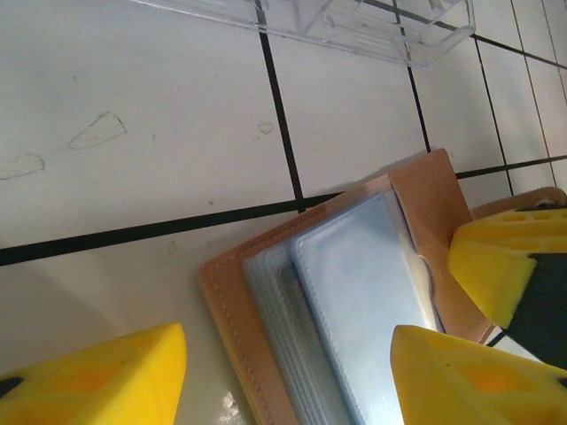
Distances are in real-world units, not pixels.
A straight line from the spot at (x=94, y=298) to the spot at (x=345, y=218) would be 9 cm long.
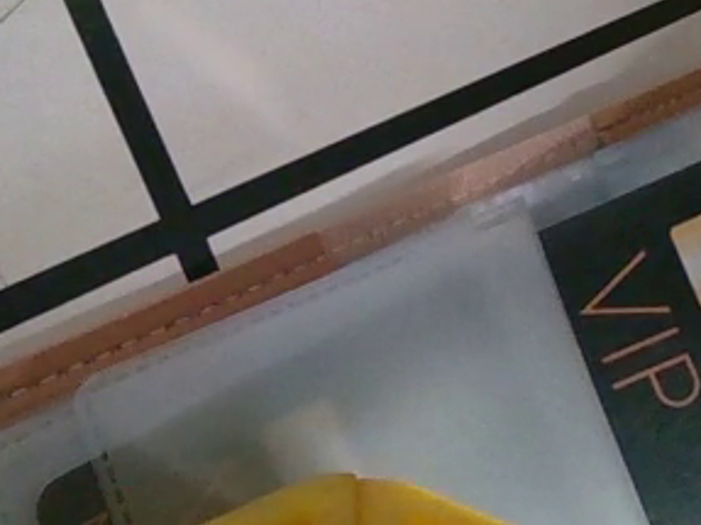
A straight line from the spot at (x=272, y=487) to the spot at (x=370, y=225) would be 3 cm long.
